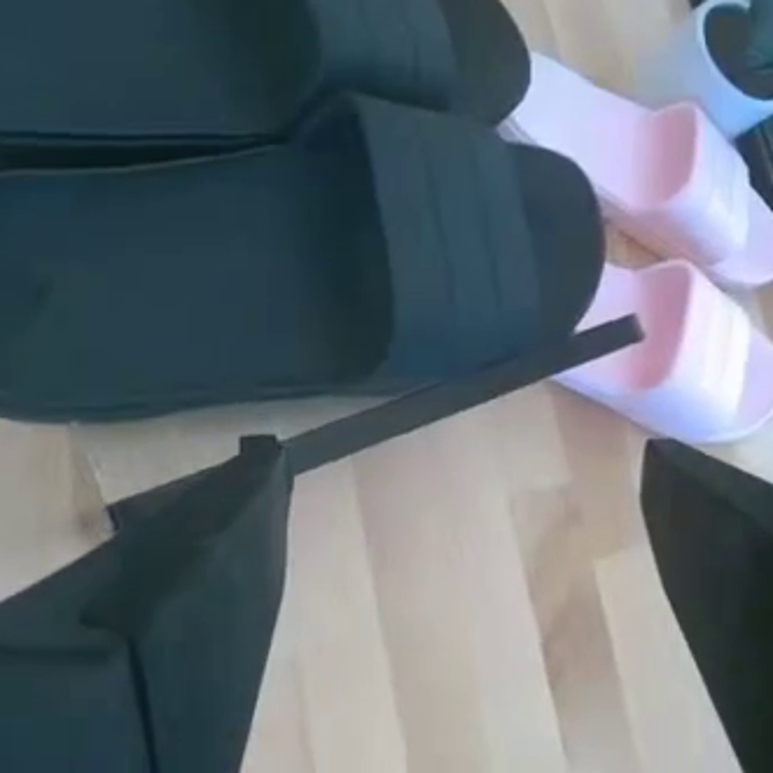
**Measure the gap from the fingertips to the pink slide at (x=694, y=384).**
39.7 cm

